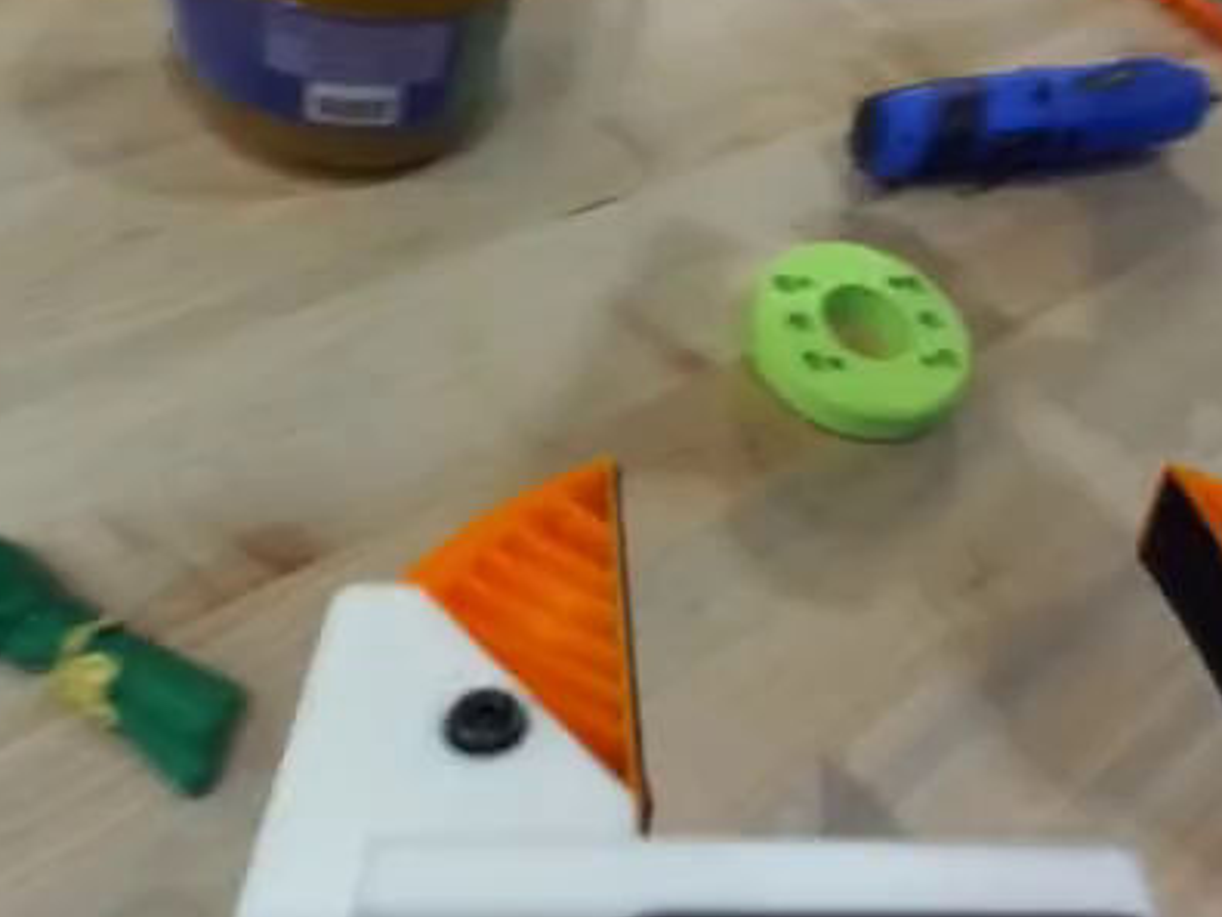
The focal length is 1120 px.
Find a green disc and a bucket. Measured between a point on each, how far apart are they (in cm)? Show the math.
Green disc: at (859, 325), depth ≈ 45.4 cm
Bucket: at (337, 54), depth ≈ 38.9 cm
Offset across the image ≈ 21.2 cm
Depth offset = 45.4 − 38.9 = 6.5 cm
Total distance = √(offset across the image² + depth offset²) = √(21.2² + 6.5²) = 22.2 cm
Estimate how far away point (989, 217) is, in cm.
52.6
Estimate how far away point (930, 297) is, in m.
0.454
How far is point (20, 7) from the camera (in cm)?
45.9
